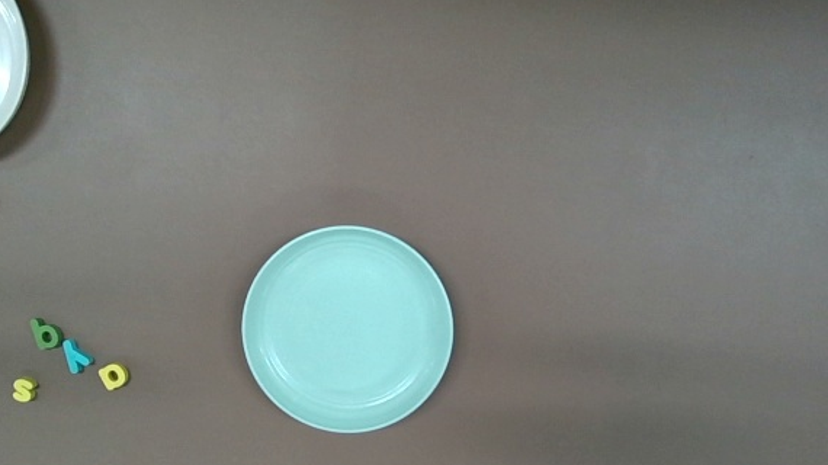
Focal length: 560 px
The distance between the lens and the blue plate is 548 mm.
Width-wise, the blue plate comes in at 198 mm.
